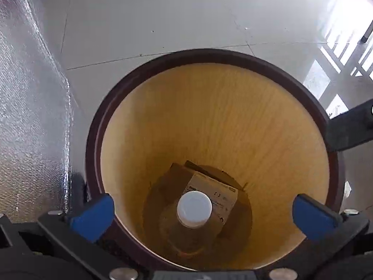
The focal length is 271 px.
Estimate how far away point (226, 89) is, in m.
0.334
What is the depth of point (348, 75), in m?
1.103
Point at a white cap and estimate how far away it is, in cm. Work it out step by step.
Pixel: (194, 209)
Opposite edges: (188, 227), (200, 191)
Apparent size = √((200 − 188)² + (227 − 191)²) = 38 px
Physical size ≈ 3.5 cm
Depth = focal length × physical size ÷ apparent size = 271 × 3.5 ÷ 38 = 25.0 cm
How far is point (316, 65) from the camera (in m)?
1.100
